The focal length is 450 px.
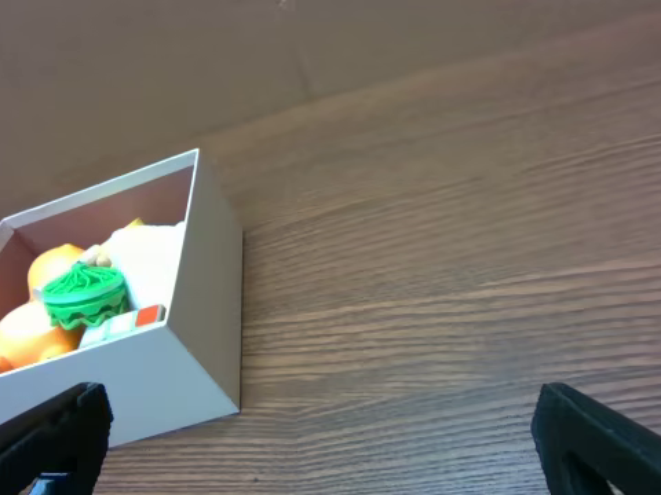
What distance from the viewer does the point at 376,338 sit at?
29.3 centimetres

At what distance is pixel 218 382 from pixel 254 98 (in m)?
0.45

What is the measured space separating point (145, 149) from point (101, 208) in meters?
0.30

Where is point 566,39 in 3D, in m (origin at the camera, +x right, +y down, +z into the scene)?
(0.276, -0.244, 0.526)

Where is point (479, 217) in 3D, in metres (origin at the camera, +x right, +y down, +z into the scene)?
(0.115, -0.023, 0.348)

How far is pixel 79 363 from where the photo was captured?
227mm

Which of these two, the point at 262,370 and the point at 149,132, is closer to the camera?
the point at 262,370

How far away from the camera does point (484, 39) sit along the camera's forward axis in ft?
1.81

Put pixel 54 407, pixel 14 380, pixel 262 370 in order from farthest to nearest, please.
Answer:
1. pixel 262 370
2. pixel 14 380
3. pixel 54 407

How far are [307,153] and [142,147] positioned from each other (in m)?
0.31

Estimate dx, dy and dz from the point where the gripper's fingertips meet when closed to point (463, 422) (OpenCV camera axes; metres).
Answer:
(0.074, 0.059, 0.144)

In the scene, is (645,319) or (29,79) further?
(29,79)

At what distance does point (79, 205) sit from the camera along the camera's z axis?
0.38 metres

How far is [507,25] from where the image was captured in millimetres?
540

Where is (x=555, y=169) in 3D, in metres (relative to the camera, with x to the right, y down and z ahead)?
(0.181, -0.063, 0.364)

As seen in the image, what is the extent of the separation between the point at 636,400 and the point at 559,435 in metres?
0.18

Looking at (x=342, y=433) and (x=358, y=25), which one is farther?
(x=358, y=25)

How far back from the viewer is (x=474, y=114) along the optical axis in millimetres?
463

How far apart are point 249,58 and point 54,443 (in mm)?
573

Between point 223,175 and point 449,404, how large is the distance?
0.38 m

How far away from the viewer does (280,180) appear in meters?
0.48

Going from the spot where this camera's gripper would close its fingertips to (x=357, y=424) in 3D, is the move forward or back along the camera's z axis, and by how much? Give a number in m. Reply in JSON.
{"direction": "forward", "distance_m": 0.159}

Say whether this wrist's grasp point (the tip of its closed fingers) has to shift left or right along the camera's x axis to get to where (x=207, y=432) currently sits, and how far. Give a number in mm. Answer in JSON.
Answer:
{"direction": "left", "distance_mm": 74}

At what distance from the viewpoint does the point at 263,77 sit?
0.59 m

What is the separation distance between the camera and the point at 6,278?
0.36 meters

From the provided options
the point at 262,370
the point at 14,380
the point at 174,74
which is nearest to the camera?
the point at 14,380

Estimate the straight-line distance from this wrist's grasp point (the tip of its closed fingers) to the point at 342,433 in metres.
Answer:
0.17
